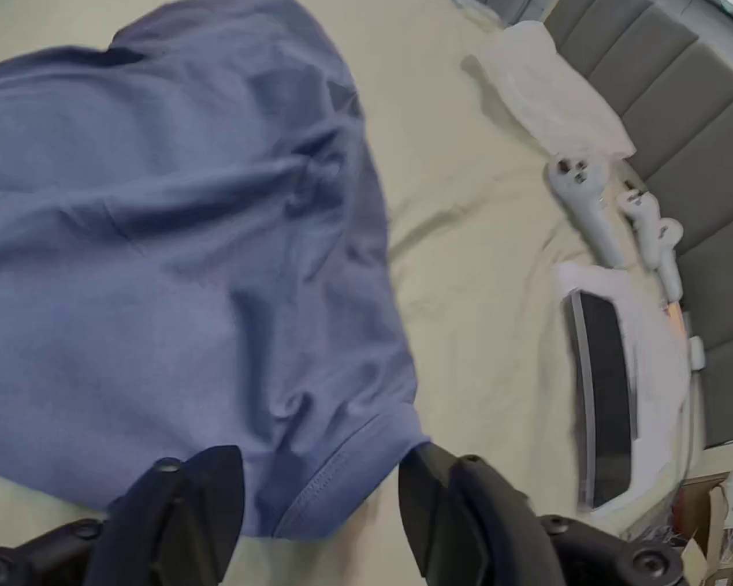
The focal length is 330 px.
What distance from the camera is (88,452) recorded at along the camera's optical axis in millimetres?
125

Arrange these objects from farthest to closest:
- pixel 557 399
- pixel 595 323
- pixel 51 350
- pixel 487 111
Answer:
pixel 487 111
pixel 595 323
pixel 557 399
pixel 51 350

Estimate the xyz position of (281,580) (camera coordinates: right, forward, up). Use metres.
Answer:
(-0.031, 0.097, -0.119)

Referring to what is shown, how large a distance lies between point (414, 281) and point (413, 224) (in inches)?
1.60

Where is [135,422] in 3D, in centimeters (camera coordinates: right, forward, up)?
(-12.7, 14.2, -7.2)

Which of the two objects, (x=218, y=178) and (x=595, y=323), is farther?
(x=595, y=323)

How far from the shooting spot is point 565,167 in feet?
0.97

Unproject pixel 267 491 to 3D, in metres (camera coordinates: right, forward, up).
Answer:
(-0.050, 0.148, -0.106)

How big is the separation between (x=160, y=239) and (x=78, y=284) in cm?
6.5

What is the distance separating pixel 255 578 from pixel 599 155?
52.9 cm

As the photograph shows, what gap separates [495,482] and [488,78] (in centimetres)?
46.4

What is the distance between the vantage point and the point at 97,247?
0.550 ft

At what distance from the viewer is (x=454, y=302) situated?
188 mm

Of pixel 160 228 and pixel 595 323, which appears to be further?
pixel 595 323

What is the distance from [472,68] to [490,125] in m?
0.15

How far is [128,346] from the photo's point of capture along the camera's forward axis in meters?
0.16

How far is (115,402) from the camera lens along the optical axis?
14.2 centimetres

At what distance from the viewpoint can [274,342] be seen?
6.91 inches

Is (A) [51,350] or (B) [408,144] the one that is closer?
(A) [51,350]

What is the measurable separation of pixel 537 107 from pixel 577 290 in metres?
0.23

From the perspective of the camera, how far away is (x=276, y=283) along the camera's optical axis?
0.20 meters

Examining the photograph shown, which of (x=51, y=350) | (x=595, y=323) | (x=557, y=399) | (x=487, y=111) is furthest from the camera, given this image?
(x=487, y=111)

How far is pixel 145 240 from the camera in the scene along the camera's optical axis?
183 millimetres
